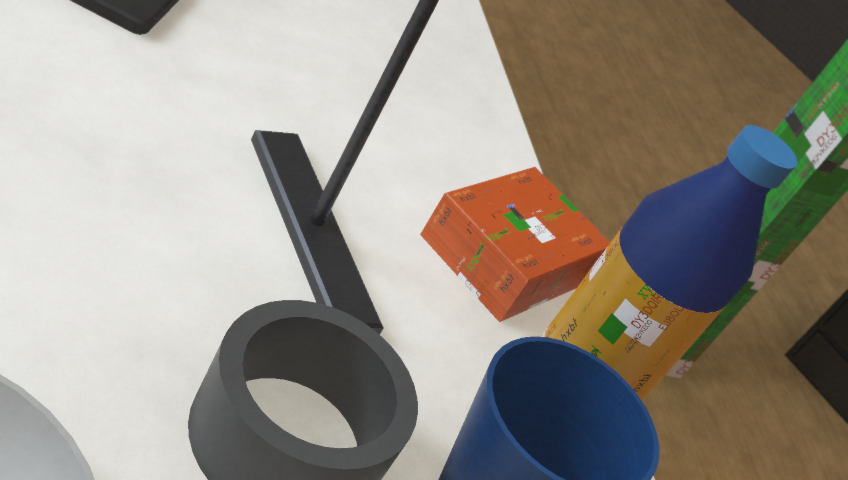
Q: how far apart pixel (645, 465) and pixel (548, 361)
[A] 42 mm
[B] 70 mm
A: B
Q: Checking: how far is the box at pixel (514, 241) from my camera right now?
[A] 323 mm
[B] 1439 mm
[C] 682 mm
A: C
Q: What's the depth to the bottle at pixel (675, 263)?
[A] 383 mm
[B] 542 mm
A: B
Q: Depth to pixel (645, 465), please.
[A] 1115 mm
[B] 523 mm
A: B
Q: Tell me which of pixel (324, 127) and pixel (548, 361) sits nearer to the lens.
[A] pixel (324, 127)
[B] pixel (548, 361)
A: B
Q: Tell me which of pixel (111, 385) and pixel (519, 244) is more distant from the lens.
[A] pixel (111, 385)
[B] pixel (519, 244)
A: B
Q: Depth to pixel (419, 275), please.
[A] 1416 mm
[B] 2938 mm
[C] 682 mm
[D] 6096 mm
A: C
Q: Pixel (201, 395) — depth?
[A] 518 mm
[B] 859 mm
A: A
